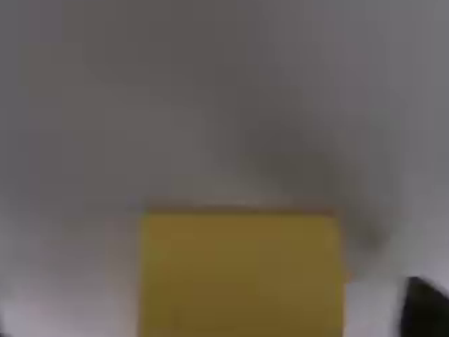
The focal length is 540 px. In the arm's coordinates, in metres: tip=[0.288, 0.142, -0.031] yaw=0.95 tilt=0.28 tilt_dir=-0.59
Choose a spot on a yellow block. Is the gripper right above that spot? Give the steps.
Yellow block: at (241, 293)
Spot straight below the gripper: (198, 311)
Gap right in the picture ≈ 0.007 m
Gap up in the picture ≈ 0.013 m
Picture right, in the arm's axes = (cos(yaw), sin(yaw)) = (cos(0.95), sin(0.95)) = (0.582, 0.813)
Picture up, in the arm's axes = (-sin(yaw), cos(yaw)) = (-0.813, 0.582)
Move = gap right × picture right + gap up × picture up = 0.007 × (0.582, 0.813) + 0.013 × (-0.813, 0.582) = (-0.006, 0.013) m
Target = tip + move = (0.288, 0.142) + (-0.006, 0.013) = (0.282, 0.155) m
Length of the move = √((-0.006)² + 0.013²) = 0.014 m
Lined up (within 0.02 m)? 0.014 < 0.02, so yes
